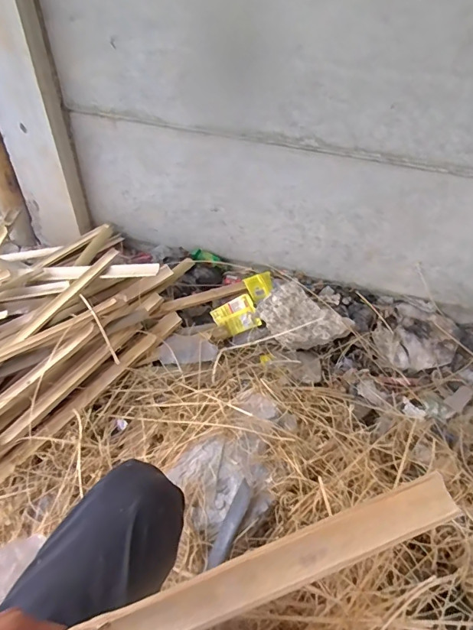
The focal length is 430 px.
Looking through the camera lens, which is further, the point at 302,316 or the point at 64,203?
the point at 64,203

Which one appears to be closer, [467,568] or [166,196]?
[467,568]

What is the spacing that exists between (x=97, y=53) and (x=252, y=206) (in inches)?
20.38

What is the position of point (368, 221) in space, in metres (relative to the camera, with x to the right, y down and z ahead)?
(0.342, -0.243, 1.101)

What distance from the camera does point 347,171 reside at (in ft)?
3.39

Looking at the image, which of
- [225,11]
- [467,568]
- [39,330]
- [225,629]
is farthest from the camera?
[39,330]

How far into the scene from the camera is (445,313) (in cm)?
122.5

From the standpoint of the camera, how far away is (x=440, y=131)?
35.96 inches

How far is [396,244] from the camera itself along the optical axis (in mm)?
1124

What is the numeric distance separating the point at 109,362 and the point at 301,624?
657 mm

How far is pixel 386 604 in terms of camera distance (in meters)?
0.67

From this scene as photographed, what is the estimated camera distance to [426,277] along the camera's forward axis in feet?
3.83

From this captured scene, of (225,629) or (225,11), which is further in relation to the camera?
(225,11)

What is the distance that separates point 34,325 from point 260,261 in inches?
25.42

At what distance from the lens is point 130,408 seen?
3.141ft

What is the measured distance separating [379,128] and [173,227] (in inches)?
24.79

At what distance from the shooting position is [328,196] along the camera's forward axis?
109.4cm

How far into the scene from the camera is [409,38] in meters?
0.83

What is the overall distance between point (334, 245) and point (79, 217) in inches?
30.90

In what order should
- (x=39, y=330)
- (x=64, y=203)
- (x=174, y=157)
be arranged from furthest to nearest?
(x=64, y=203) > (x=174, y=157) > (x=39, y=330)

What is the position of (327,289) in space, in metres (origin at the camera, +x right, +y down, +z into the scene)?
(0.267, -0.076, 1.253)

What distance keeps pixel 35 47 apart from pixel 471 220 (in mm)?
1115

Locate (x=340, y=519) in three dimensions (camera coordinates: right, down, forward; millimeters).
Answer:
(84, 166, 344)
